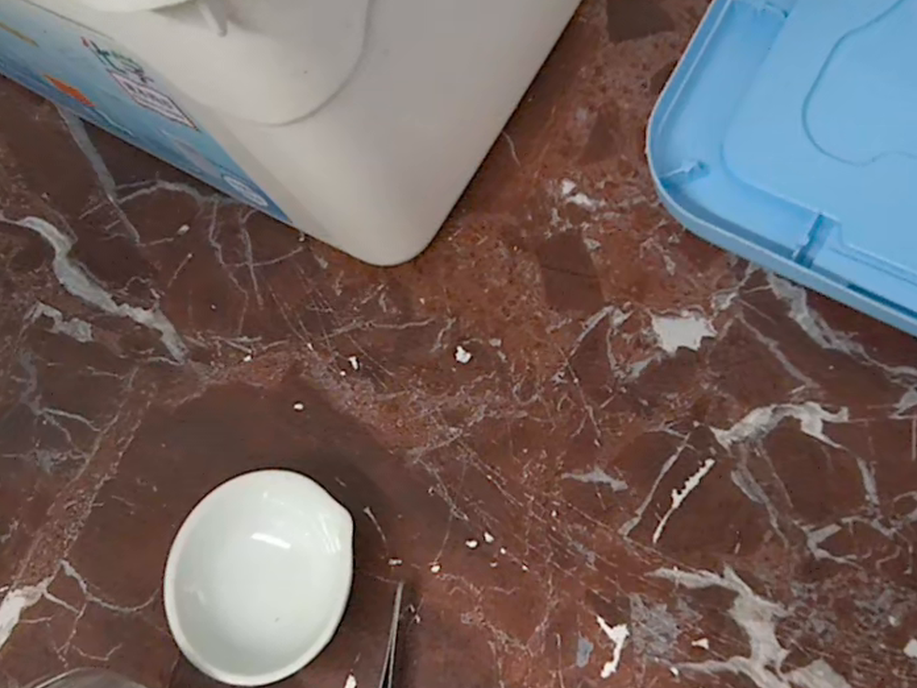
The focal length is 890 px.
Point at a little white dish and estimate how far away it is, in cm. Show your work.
Location: (260, 555)
Edges: (165, 575), (349, 580)
Apparent size = √((349 - 165)² + (580 - 575)²) = 184 px
Physical size ≈ 6.4 cm
Distance = focal length × physical size / apparent size = 890 × 6.4 / 184 = 31.0 cm
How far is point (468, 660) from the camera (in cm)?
29.0
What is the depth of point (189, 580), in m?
0.300
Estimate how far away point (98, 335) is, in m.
0.369
